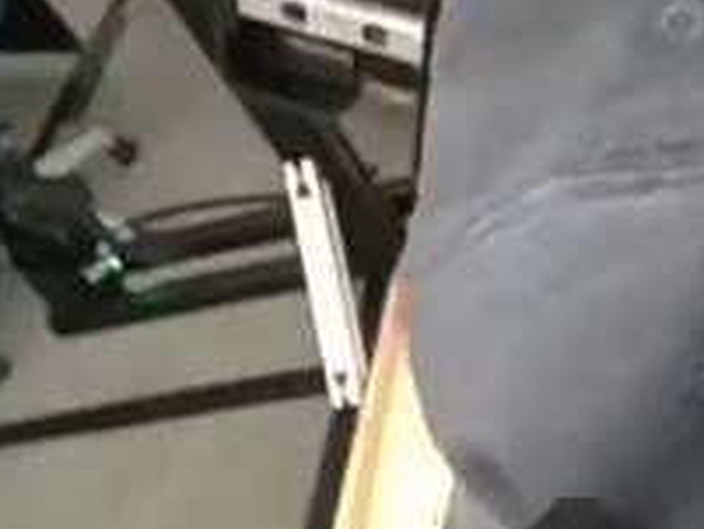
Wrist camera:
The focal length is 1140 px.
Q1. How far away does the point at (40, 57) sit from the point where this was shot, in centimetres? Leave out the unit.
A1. 359.1

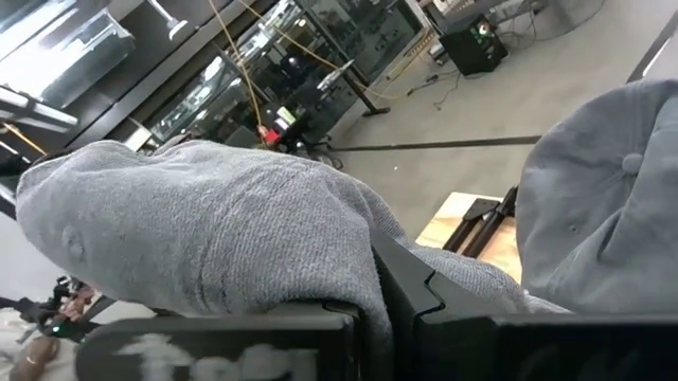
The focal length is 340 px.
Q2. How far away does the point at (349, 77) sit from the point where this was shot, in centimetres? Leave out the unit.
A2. 492.3

